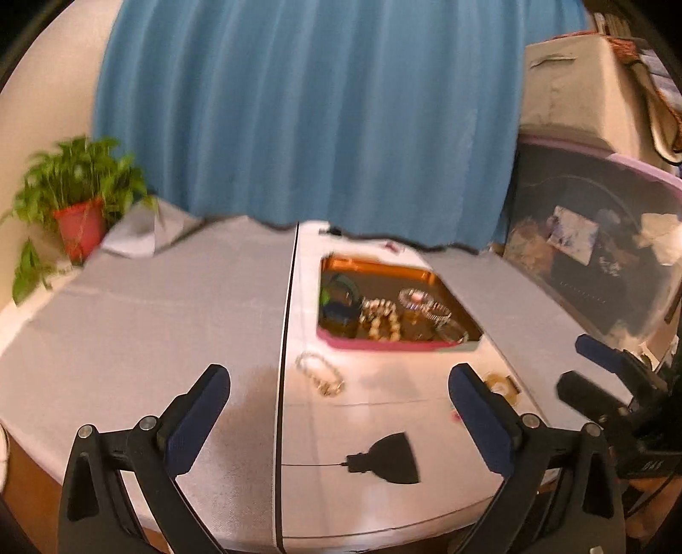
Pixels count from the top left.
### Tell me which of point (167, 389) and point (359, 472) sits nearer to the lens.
point (359, 472)

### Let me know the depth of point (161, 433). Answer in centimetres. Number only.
5.6

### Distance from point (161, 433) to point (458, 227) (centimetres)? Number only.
76.1

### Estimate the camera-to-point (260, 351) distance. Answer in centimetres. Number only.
30.1

